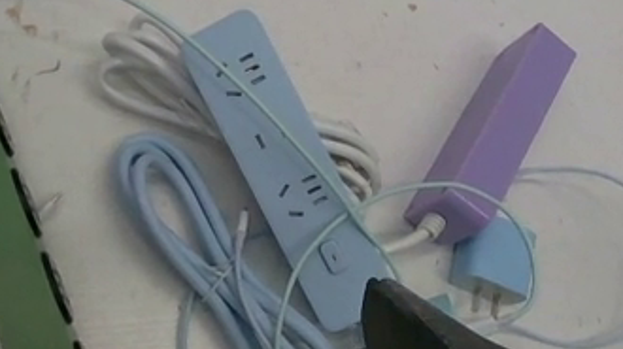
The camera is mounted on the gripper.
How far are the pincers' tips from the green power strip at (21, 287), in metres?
0.193 metres
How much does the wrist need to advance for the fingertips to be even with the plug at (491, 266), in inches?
6.2 inches
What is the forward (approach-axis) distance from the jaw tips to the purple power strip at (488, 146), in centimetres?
21.1 centimetres
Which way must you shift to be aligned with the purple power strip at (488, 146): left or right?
right
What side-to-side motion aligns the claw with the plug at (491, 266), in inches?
6.7 inches right
